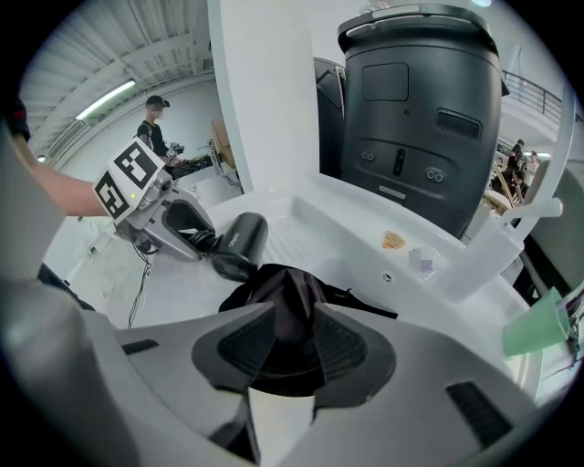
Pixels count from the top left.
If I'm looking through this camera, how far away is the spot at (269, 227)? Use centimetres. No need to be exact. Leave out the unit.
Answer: 35
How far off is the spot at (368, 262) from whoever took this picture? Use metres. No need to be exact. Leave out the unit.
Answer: 0.22
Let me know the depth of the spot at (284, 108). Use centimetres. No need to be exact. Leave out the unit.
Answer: 28
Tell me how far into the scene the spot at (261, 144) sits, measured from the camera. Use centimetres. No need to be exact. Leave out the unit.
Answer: 31
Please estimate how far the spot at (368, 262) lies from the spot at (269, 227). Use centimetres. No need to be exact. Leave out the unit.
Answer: 24
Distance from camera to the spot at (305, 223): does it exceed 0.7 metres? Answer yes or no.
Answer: no
